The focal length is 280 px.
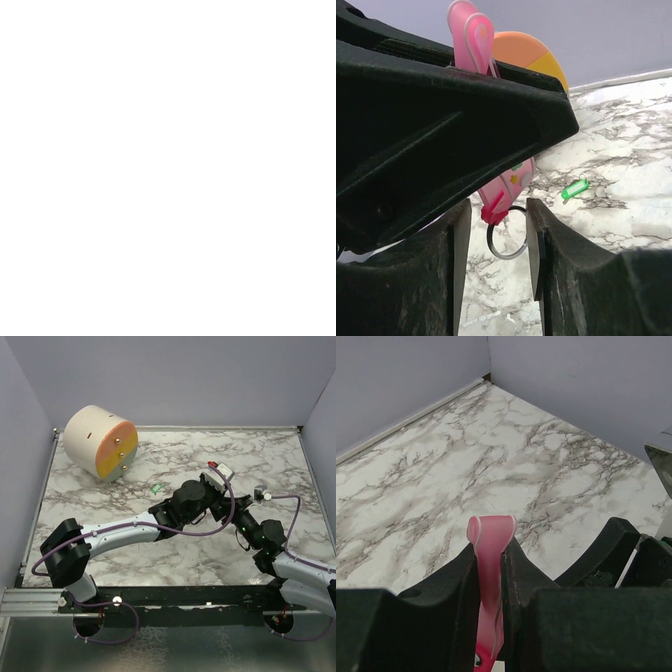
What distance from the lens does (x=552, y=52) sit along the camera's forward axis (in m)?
0.731

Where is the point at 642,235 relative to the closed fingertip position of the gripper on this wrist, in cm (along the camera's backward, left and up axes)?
(-17.6, -16.9, -6.2)

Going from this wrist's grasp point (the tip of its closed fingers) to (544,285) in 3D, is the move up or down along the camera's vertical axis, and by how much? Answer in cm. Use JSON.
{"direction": "down", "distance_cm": 1.8}

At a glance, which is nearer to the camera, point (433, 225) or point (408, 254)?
point (408, 254)

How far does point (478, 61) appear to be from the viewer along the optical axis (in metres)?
0.083

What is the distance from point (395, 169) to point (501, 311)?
1.079 feet

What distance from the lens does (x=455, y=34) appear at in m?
0.082

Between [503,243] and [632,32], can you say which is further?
[632,32]

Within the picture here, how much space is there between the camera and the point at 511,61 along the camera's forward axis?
482 millimetres

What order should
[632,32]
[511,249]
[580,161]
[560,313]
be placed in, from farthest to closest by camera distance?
[632,32] → [580,161] → [511,249] → [560,313]

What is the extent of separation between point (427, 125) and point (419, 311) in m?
0.050

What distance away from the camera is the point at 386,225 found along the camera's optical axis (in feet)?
0.315

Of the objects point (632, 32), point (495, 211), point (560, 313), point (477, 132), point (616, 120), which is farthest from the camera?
point (632, 32)

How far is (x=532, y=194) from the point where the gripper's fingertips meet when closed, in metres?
0.363

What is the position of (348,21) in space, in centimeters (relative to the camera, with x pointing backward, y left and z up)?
(-9.0, 5.0, 4.7)

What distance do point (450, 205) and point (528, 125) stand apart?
3.8 cm

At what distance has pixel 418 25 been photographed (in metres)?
0.762

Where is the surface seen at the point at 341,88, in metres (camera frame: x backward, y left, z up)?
(-0.075, 0.044, 0.021)

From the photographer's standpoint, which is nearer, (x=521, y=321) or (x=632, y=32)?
(x=521, y=321)

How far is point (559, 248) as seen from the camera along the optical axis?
8.0 centimetres

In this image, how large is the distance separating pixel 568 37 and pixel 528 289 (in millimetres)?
583

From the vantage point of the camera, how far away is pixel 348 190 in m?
0.083

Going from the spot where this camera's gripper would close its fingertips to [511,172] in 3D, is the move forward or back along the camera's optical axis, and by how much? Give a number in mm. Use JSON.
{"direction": "back", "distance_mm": 37}

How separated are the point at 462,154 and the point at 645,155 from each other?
0.403 meters

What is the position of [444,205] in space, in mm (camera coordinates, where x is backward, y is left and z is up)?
(-93, 20, -13)

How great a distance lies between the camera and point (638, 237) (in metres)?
0.325

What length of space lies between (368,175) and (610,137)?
483 millimetres
